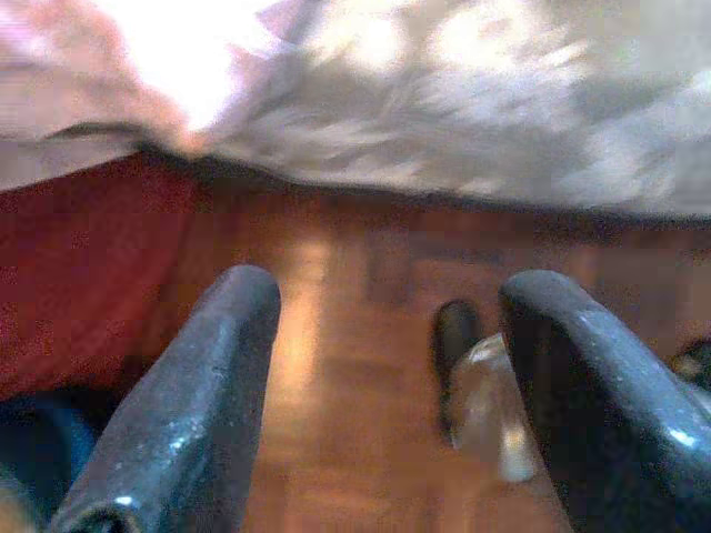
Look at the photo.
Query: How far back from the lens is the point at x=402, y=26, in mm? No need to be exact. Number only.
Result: 282
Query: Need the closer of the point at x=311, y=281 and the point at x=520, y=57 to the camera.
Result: point at x=520, y=57
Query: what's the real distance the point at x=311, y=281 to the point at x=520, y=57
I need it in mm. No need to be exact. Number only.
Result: 452
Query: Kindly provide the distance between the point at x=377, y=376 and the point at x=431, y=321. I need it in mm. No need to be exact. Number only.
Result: 114
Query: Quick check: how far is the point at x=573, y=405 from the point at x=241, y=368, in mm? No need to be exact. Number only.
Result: 51
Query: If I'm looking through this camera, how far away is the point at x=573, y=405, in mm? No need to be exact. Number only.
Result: 69
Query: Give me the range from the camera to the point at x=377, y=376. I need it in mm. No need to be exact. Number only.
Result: 662
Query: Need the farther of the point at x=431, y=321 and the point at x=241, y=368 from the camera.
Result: point at x=431, y=321
